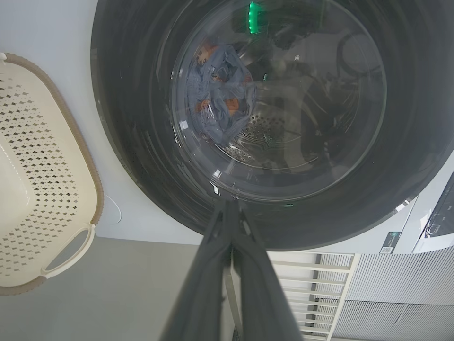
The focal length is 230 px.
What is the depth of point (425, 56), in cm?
24.9
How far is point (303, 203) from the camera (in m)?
0.369
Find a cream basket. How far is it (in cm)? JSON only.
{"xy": [20, 193], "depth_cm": 40.2}
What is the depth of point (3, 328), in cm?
35.3
